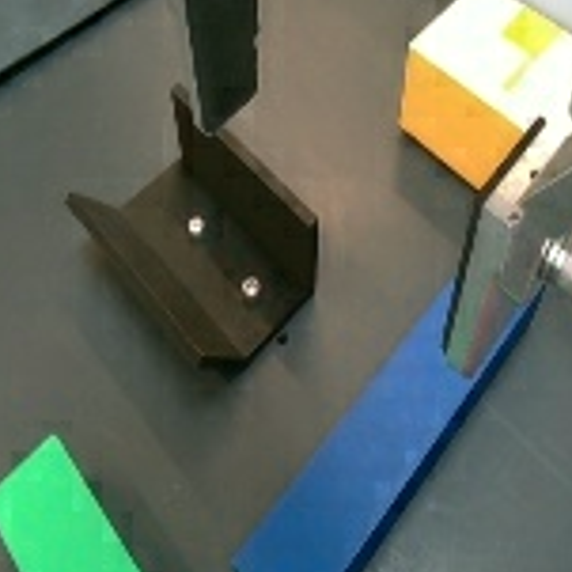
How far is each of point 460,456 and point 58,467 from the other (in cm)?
19.9

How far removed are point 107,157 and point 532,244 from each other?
0.35 meters

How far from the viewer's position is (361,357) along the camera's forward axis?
334 millimetres

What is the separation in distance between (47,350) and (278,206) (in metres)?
0.15

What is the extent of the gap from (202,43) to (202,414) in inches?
7.73

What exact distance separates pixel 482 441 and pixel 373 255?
109 mm

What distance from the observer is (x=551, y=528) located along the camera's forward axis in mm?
286

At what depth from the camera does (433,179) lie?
39.6 cm

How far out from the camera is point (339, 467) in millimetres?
264

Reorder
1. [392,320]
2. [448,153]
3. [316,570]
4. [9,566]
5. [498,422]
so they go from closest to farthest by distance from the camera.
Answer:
[316,570] → [9,566] → [498,422] → [392,320] → [448,153]

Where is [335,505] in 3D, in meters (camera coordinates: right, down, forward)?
(0.022, 0.073, 0.256)

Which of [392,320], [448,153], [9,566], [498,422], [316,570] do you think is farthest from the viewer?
[448,153]

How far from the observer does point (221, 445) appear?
0.31m

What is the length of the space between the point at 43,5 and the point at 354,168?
0.838 ft

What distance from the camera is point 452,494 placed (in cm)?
29.5

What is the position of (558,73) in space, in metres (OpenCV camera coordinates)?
(0.167, -0.097, 0.360)

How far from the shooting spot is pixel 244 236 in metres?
0.37

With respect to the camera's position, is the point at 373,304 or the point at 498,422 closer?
the point at 498,422

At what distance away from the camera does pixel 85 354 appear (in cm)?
33.9

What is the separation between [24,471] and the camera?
0.877ft

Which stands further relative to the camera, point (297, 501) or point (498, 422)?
point (498, 422)

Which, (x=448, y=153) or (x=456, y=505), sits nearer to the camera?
(x=456, y=505)

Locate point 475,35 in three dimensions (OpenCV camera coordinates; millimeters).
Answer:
(121, -119, 378)
